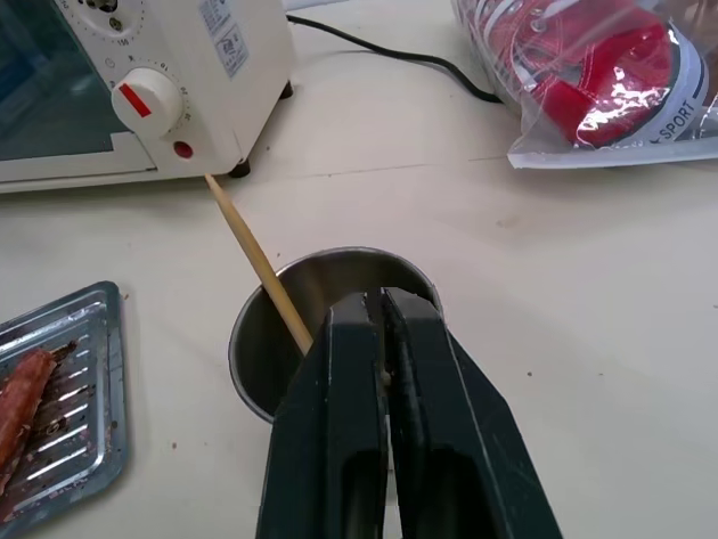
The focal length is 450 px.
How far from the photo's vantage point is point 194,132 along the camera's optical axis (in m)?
0.292

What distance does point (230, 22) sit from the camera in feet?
1.003

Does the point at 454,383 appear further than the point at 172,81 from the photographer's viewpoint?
No

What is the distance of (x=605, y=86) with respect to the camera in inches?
8.96

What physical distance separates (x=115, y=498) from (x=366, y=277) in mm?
156

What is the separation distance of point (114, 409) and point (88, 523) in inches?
2.05

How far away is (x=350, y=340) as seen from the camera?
71 mm

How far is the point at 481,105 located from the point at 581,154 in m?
0.146

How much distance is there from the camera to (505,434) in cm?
6.1

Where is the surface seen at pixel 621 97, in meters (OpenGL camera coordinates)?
(0.132, 0.087, -0.225)

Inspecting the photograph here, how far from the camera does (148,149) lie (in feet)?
1.012

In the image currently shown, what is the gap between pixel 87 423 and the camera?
22.4cm

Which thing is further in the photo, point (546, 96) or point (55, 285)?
point (55, 285)

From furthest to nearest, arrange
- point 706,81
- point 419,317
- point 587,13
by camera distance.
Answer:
point 587,13 > point 706,81 > point 419,317

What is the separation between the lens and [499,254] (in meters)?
0.253

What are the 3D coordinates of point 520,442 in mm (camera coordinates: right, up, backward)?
(22, -23, -61)

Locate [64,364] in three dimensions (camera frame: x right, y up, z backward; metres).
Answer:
(-0.171, -0.055, -0.256)

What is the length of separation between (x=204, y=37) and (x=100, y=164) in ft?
0.410

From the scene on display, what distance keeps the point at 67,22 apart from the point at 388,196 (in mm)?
221

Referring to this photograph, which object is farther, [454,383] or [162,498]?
[162,498]

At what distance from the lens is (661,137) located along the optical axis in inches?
9.05

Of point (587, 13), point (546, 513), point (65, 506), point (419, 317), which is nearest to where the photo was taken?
point (546, 513)

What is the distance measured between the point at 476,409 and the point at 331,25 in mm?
547
